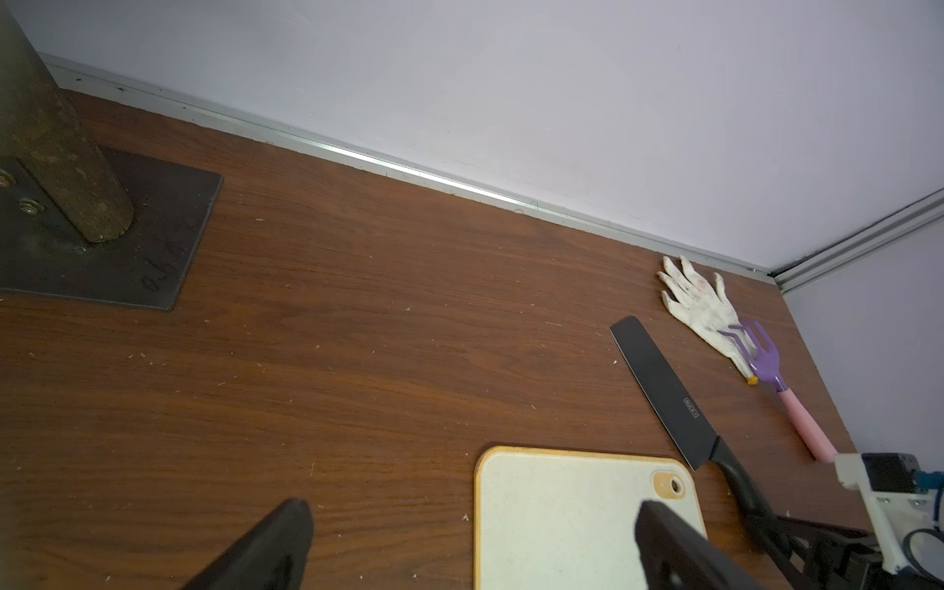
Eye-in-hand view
(1) Is the knife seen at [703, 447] left or right of the gripper, and by how much in millimetres? Return JSON. Count right as positive.
Solution: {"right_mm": 275}
(2) Give me the fingertip distance to the dark base plate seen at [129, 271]. Report lengths in millimetres. Return JSON.
Solution: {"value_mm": 341}
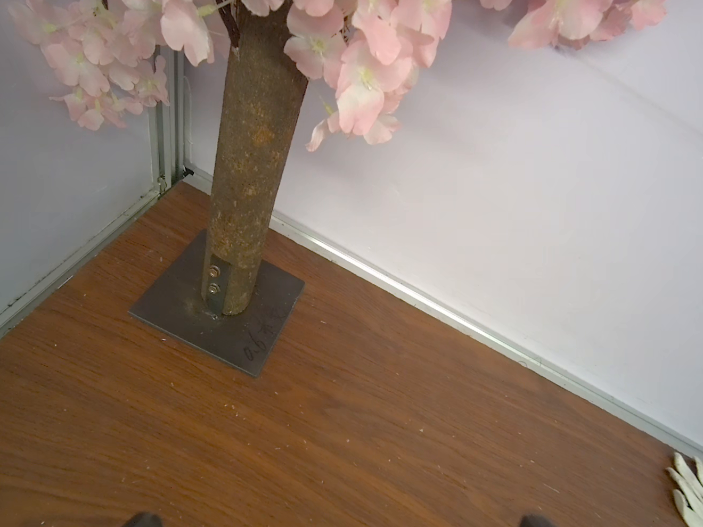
(3) Is the metal base plate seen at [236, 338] left or right of the gripper, and by how much in millimetres? Return JSON. Count right as positive.
Solution: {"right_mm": -109}
(4) Give me the fingertip distance to the tree trunk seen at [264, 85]. Report lengths in millimetres. Return JSON.
Solution: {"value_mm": 223}
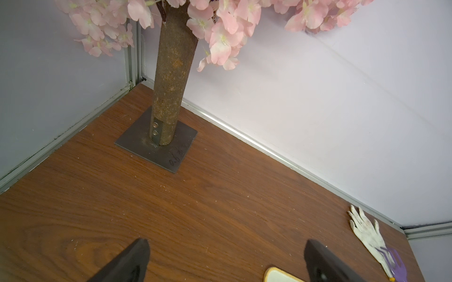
(5) Is the tree trunk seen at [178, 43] left or right of the gripper, and by how much in millimetres? Return JSON. Count right as positive.
Solution: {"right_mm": -65}
(6) Give me the fingertip distance to the metal base plate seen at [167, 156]. Report lengths in millimetres. Return JSON.
Solution: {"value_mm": 318}
